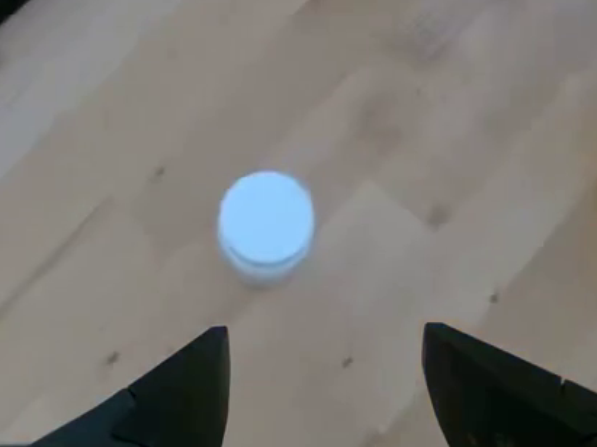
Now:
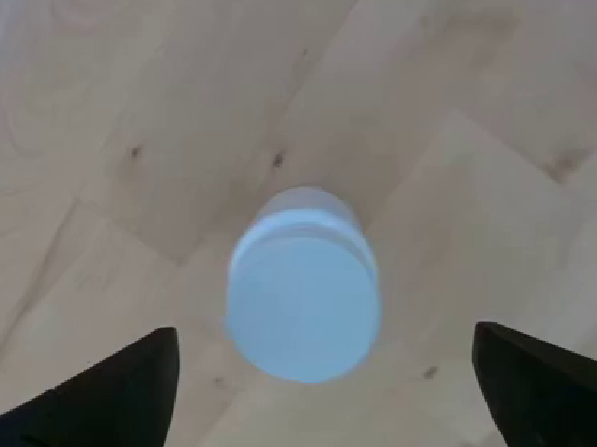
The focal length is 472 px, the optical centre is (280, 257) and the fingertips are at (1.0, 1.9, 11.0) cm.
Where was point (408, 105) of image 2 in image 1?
[337, 174]
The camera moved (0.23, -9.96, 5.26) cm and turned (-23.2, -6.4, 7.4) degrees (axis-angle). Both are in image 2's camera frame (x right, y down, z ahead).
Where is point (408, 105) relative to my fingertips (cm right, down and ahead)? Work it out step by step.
Same point in image 1: (337, 174)
Lens distortion: small
With the camera's turn undone = (337, 174) rotated by (23.2, 6.4, -7.4) degrees = (380, -68)
Disparity in y = -68 - 105 = -173 px
Pixels from centre = -68 - 257 = -325 px
Depth = (focal length * move down - pixels from centre * move ahead) / disparity = (472 * (-9.96) - (-325) * 5.26) / (-173) = (-4701.12 - (-1709.5)) / (-173) = -2991.62 / (-173) = 17.3 cm
Right of the camera = (x - centre x) * depth / focal length = (408 - 280) * 17.3 / 472 = 4.7 cm
Down from the camera = (y - centre y) * depth / focal length = (105 - 257) * 17.3 / 472 = -5.6 cm
Offset = (right, down, depth) - fingertips = (4.7, -5.6, 17.3) - (1.0, 1.9, 11.0) = (3.7, -7.5, 6.3) cm
Would closing now pinch that exact spot? no
